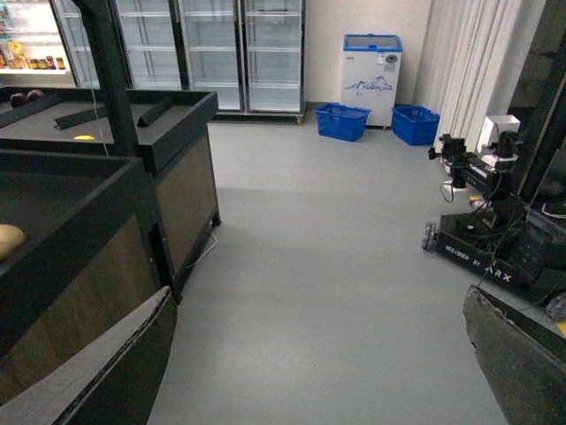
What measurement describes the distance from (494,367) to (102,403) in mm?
90

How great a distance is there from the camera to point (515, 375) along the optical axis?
0.263 ft

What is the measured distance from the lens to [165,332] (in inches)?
3.65

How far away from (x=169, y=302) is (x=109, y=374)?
26mm

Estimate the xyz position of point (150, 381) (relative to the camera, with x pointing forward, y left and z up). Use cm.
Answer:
(8.6, 3.3, -4.0)

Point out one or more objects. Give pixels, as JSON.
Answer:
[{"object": "blue lid", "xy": [372, 48]}]

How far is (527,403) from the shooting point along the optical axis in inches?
3.04

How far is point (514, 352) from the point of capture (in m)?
0.080

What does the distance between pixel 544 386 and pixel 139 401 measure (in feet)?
0.290

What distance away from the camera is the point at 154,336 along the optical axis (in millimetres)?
86

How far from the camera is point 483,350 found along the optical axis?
9.1cm

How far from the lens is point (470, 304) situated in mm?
97

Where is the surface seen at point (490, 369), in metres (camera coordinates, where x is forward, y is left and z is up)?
(0.088, -0.052, -0.039)

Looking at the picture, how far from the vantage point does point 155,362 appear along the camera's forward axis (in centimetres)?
8.7
